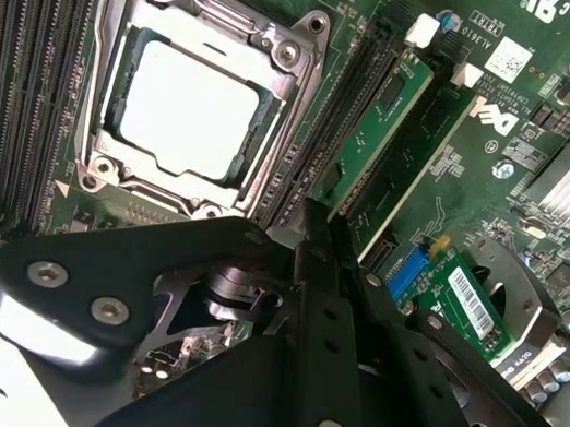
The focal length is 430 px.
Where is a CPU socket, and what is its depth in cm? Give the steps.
Position in the image: (203, 86)
Endpoints: (92, 81), (299, 122)
Size in pixels = √((299 - 92)² + (122 - 81)²) = 211 px
True size ≈ 7.7 cm
Depth = focal length × true size / size in pixels = 430 × 7.7 / 211 = 15.7 cm
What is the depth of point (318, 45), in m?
0.150
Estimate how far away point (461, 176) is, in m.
0.178
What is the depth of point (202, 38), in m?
0.146
